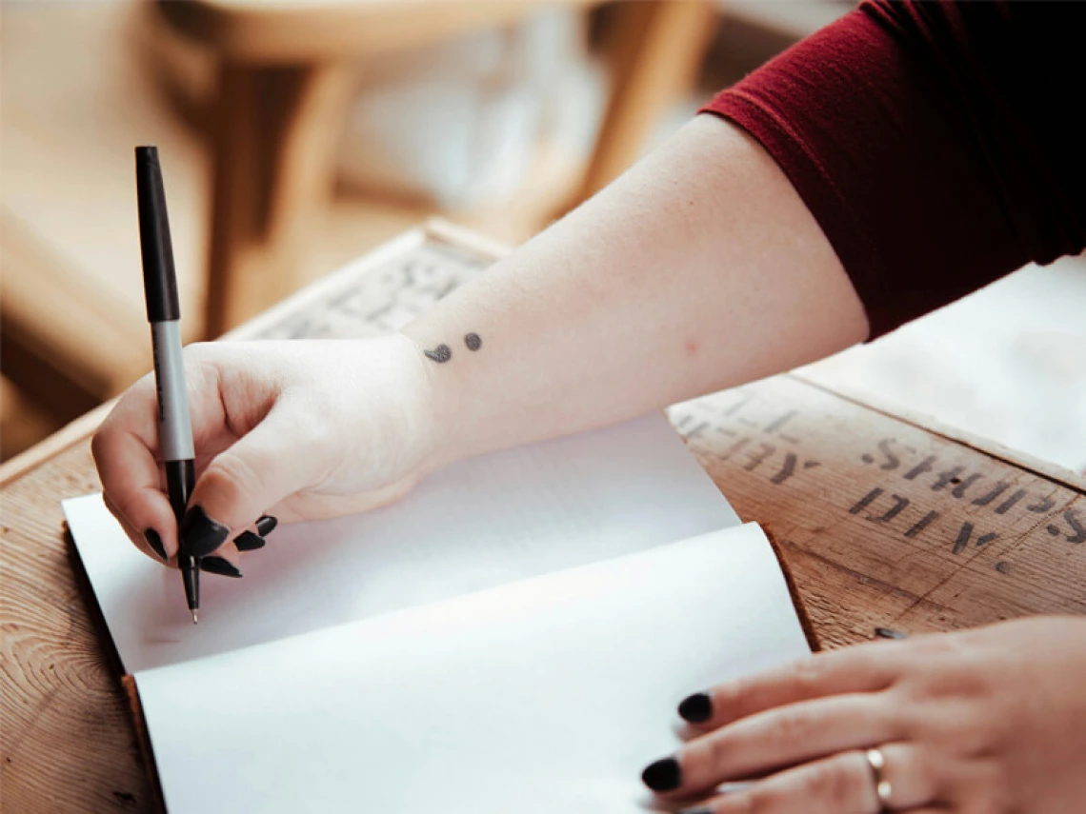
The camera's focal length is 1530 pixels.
real length of the blank white page at 412,545 (mm)?
Answer: 173 mm.
